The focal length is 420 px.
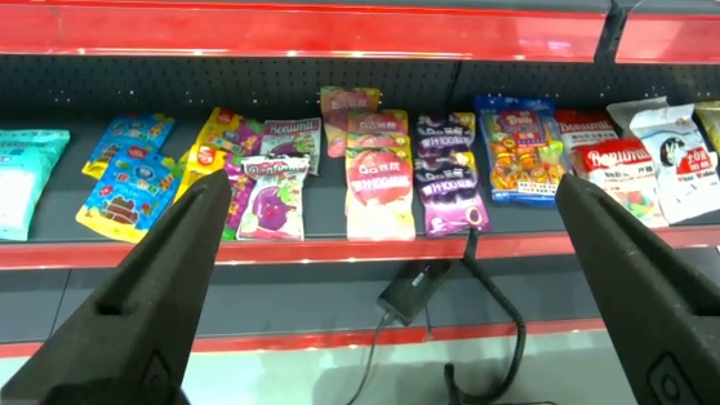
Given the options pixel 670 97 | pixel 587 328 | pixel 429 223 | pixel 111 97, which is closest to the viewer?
pixel 429 223

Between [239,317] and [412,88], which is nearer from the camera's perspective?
[412,88]

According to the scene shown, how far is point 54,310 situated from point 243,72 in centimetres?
74.8

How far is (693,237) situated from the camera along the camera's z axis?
773mm

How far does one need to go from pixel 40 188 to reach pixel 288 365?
64.2 cm

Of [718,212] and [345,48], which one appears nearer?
[345,48]

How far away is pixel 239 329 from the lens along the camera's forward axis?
0.988 metres

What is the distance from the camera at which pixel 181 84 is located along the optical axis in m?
0.778

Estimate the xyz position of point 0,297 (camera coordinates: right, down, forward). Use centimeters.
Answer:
(-86.3, 22.7, 101.5)

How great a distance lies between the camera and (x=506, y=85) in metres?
0.825

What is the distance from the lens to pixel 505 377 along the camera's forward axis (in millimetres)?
1045

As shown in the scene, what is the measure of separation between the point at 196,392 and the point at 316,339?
12.09 inches

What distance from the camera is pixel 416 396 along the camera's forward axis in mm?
1015

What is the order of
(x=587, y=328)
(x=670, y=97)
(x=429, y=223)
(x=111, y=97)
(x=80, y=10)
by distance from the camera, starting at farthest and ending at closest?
(x=587, y=328)
(x=670, y=97)
(x=111, y=97)
(x=429, y=223)
(x=80, y=10)

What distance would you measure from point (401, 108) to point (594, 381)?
0.862m

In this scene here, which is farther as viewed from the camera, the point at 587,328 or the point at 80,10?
the point at 587,328

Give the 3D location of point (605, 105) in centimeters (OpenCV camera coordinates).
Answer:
(52.3, -20.6, 88.9)

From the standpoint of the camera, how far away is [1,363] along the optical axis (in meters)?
0.988

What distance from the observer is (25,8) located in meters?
0.322

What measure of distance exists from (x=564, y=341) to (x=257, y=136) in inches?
37.06

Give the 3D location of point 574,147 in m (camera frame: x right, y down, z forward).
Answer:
(0.408, -0.103, 0.795)

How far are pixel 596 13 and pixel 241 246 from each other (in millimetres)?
559

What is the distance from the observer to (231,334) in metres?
0.982
